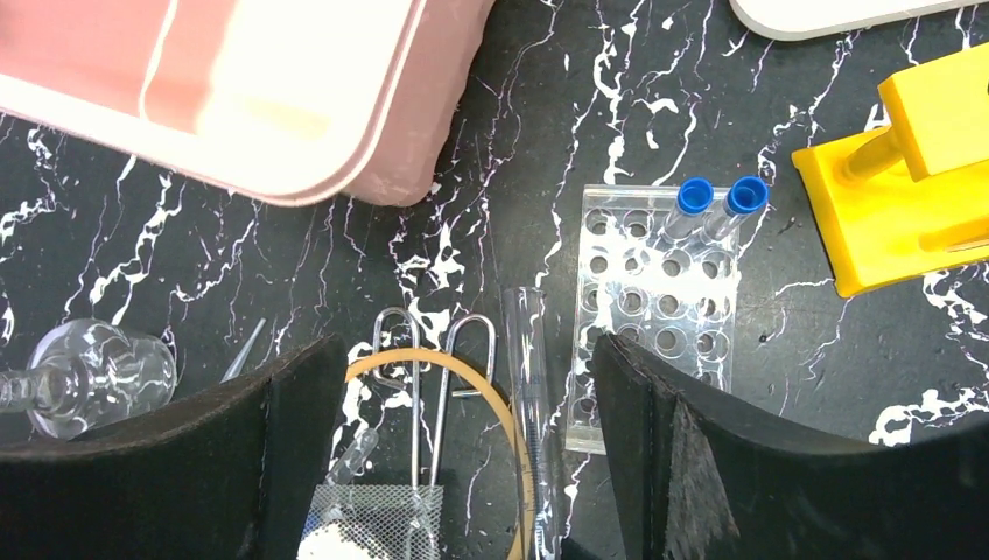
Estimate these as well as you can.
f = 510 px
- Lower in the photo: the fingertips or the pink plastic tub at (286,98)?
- The fingertips
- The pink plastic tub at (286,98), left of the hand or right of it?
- Left
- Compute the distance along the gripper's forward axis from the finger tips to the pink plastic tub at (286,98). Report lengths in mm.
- 229 mm
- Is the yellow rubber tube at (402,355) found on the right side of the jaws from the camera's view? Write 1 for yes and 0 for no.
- 0
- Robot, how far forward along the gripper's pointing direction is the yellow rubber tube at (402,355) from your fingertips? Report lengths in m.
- 0.076 m
